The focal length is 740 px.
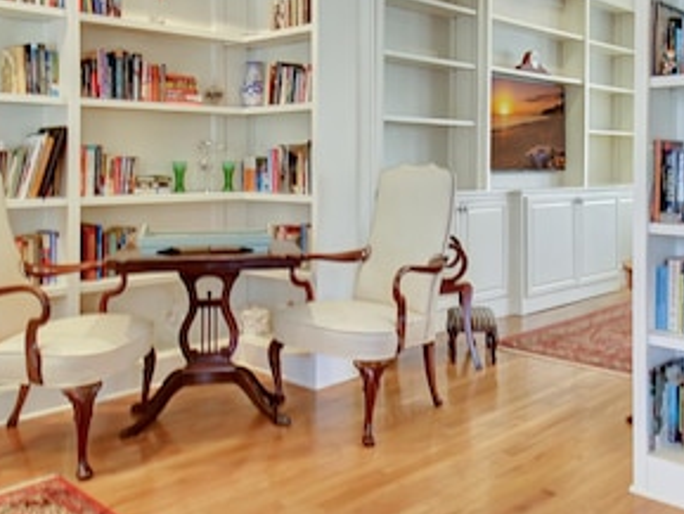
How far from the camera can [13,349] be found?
2.92 meters

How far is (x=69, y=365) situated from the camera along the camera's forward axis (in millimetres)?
2799

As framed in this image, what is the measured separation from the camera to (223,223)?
440 centimetres

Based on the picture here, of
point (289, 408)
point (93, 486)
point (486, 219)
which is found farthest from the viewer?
point (486, 219)

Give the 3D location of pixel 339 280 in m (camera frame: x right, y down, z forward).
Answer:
(0.00, 0.11, 3.95)

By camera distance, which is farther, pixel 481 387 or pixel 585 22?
pixel 585 22

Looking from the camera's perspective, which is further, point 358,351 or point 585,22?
point 585,22

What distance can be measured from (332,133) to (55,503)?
2.06 meters

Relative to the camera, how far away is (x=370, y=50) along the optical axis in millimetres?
3882

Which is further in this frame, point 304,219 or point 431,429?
point 304,219

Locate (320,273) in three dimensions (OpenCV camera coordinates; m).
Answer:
(-0.10, 0.07, 3.90)

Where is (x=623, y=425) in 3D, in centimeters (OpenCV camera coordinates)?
(123, 72, 321)

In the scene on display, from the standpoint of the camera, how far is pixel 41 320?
2818 millimetres

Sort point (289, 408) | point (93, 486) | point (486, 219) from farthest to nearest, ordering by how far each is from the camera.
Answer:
point (486, 219) > point (289, 408) > point (93, 486)

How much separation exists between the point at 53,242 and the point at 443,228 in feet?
6.15

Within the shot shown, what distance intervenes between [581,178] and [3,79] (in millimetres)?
4407

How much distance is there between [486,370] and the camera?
4.12 metres

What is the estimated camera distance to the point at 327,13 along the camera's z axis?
3.68 m

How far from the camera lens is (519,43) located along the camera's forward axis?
224 inches

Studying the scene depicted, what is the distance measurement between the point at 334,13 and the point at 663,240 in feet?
6.71

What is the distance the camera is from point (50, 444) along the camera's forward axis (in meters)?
3.22

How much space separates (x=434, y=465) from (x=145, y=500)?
3.38ft

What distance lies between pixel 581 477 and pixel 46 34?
10.1ft
